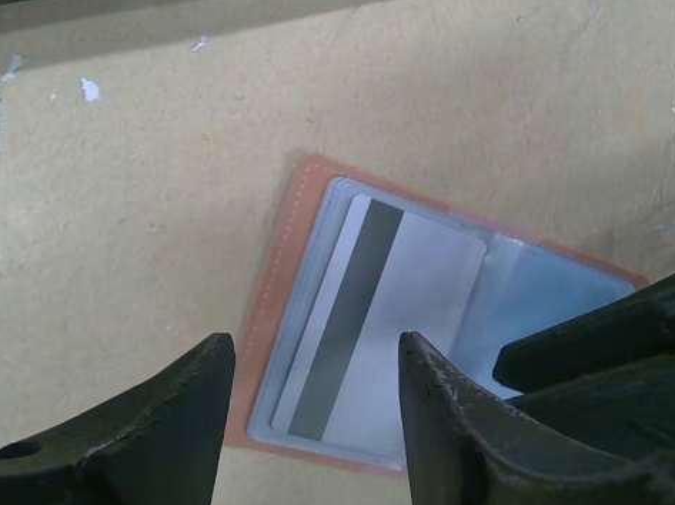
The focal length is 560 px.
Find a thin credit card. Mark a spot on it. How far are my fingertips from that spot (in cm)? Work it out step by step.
Where the fingertips would meet: pixel (314, 345), depth ~ 14.8 cm
Thin credit card: pixel (403, 268), depth ~ 19.4 cm
Ahead = object depth - fingertip depth = 19.4 - 14.8 = 4.6 cm
Right of the fingertips ~ 2.8 cm
Down from the fingertips ~ -1.9 cm
Total distance = sqrt(ahead**2 + right**2 + down**2) = sqrt(4.6**2 + 2.8**2 + (-1.9)**2) = 5.7 cm
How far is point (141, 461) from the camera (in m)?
0.08
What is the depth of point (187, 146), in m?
0.18
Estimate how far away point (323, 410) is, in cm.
19.7
